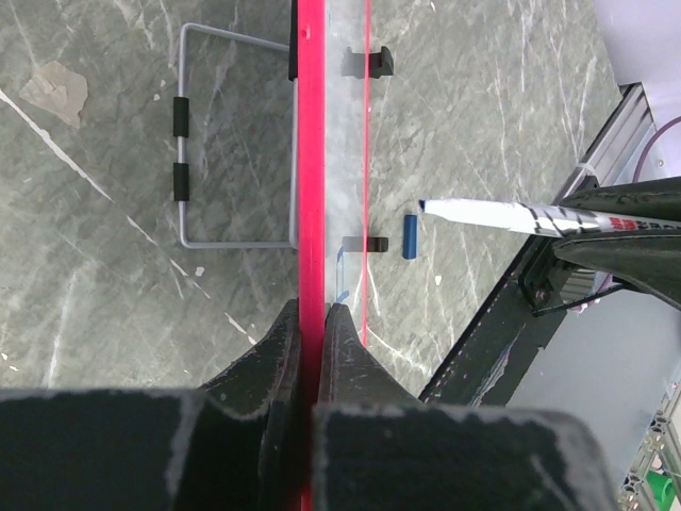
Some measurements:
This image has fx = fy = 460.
[request] Identify the one closer to the camera: point <171, 212> or point <510, 346>. Tell me briefly.
[reply] Going with point <171, 212>.
[request] Estimate the distance that separates point <510, 346> and point <266, 310>. Answer in a sentence.
[reply] That's roughly 32.2 cm.
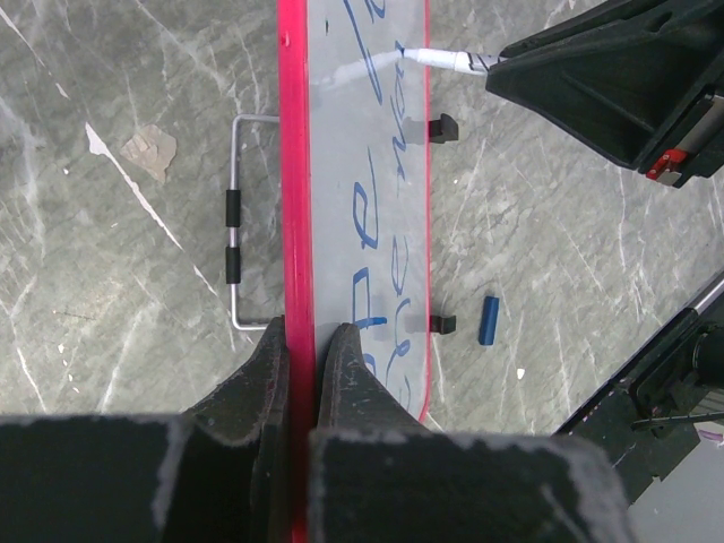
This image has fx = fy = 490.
[request] Identify the one closer to the camera: point <453, 37> or point <316, 225>. Tell me briefly.
[reply] Going with point <316, 225>.
[request] Estimate the distance that separates point <316, 225> and point <154, 22>. Answer in a sentence.
[reply] That's roughly 27.8 cm.
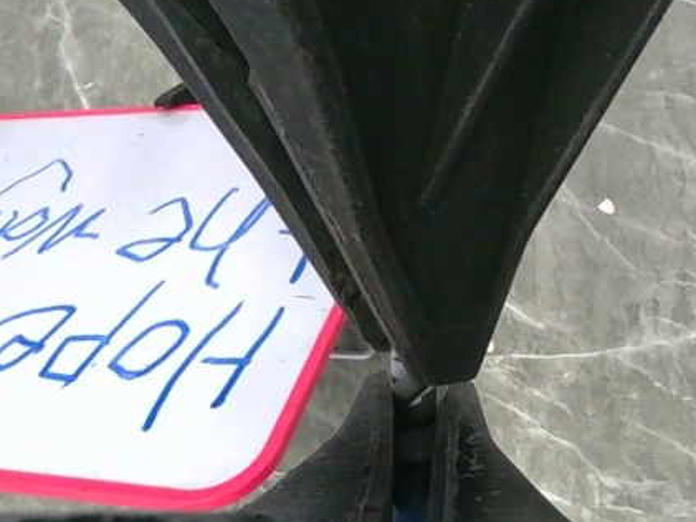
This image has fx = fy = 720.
[request] Identify the one closer to the camera: point <37, 90> or point <129, 384>. Tell me briefly.
[reply] Going with point <129, 384>.
[request] Estimate the distance that separates point <113, 22> and point <37, 90>. Answer in a sentence.
[reply] That's roughly 7.5 cm.
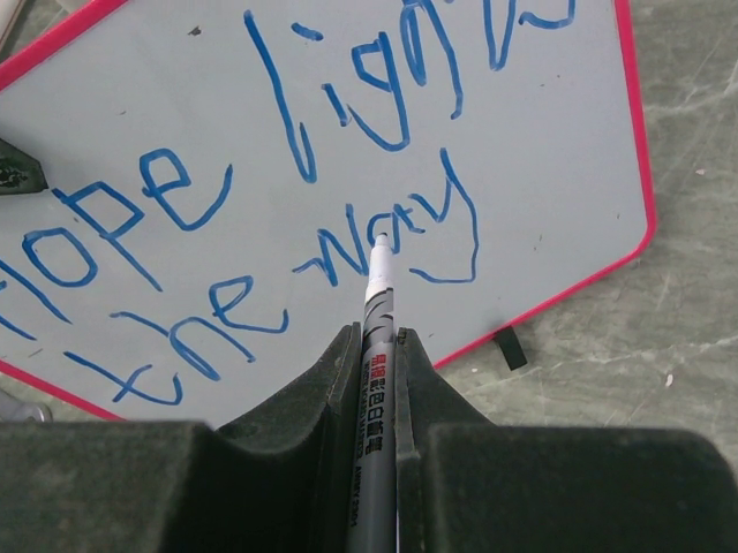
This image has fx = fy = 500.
[request] Identify the one closer to the camera: point <642, 27> or point <188, 266>. Tell me briefly.
[reply] Going with point <188, 266>.
[request] Estimate the distance that separates point <642, 27> and point <307, 130>. Answer in a sentence.
[reply] That's roughly 33.7 cm.
